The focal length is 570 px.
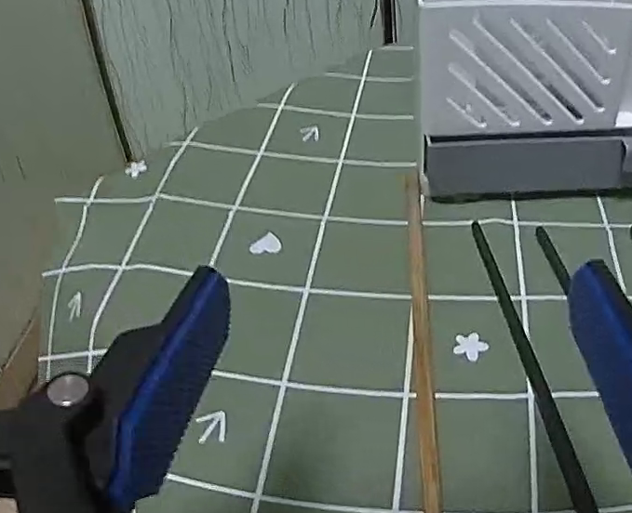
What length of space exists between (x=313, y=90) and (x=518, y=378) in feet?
0.836

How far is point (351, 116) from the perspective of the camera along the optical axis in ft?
1.190

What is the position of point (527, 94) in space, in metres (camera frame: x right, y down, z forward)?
(0.100, -0.075, 0.251)

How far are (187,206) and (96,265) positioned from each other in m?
0.060

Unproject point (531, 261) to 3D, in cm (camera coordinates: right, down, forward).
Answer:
(10.0, 0.5, 25.7)

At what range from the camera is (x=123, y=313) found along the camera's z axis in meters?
0.261

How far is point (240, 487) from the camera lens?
0.654 ft

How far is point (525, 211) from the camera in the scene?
281 millimetres

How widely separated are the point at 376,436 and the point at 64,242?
209mm

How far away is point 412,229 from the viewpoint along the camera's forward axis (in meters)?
0.282

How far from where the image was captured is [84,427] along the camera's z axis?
0.078 meters

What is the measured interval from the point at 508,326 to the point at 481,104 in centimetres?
10.6

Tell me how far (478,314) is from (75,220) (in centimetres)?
22.9

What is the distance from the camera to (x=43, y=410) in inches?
3.05

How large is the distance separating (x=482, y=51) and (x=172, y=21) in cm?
63.1

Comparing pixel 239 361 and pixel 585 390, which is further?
pixel 239 361

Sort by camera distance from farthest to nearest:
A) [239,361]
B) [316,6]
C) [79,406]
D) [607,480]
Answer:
1. [316,6]
2. [239,361]
3. [607,480]
4. [79,406]

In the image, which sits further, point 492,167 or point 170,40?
point 170,40

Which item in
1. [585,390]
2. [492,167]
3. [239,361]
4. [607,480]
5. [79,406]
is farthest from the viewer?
[492,167]

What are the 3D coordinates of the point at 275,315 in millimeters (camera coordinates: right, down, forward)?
(-18, 26, 254)

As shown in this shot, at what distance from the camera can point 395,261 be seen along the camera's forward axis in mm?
270

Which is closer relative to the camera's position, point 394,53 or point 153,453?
point 153,453

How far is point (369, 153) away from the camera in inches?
13.10
